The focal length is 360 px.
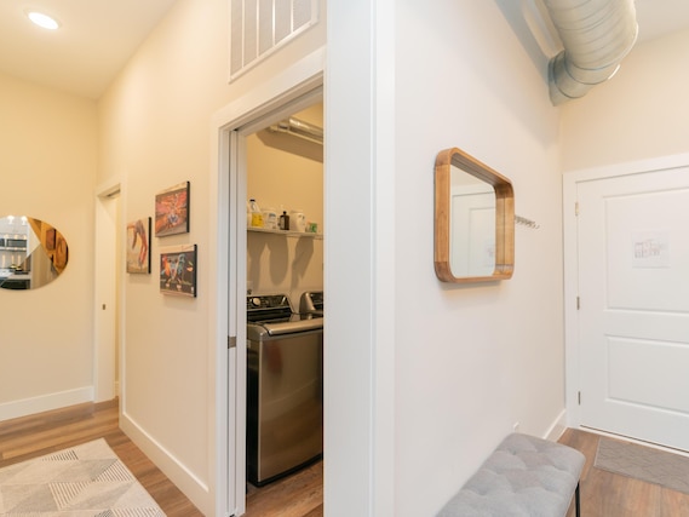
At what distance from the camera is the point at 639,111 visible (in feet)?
8.82

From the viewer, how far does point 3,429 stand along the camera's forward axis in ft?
10.6

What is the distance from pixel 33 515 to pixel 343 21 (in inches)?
116

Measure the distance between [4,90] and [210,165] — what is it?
9.36ft

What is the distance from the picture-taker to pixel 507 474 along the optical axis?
1533mm

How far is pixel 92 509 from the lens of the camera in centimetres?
212

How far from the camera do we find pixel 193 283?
2161mm

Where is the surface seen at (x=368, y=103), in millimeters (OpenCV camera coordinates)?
(75, -462, 1083)

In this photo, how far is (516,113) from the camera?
6.85 ft

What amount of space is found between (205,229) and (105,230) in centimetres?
244

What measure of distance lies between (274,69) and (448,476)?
1.91 m

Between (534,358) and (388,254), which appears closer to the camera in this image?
(388,254)

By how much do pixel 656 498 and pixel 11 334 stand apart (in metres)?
5.09

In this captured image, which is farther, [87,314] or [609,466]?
[87,314]

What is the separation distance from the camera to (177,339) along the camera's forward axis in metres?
2.35

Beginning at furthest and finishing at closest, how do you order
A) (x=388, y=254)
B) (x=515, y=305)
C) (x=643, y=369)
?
(x=643, y=369) → (x=515, y=305) → (x=388, y=254)

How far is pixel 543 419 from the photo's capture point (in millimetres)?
2497

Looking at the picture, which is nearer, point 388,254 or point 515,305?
point 388,254

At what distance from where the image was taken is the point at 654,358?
2610 mm

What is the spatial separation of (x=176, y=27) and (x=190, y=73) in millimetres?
429

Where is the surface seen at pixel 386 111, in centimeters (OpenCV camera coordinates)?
(13, -45, 111)

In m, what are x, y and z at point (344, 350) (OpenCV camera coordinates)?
(0.00, 0.29, 1.14)

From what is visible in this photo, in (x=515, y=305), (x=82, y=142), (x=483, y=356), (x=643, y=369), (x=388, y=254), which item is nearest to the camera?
(x=388, y=254)
